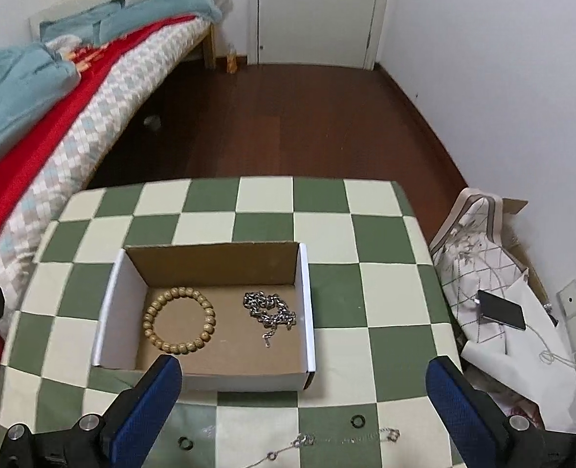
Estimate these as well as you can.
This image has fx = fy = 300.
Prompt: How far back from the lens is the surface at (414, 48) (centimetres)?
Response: 134.8 cm

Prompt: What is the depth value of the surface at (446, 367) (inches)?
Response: 3.4 in

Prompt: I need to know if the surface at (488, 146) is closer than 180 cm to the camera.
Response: yes

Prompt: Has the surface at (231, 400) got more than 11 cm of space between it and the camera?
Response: yes

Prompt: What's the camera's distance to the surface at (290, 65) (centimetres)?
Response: 196.0 cm

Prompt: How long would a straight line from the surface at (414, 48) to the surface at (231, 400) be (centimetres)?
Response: 180.0 cm

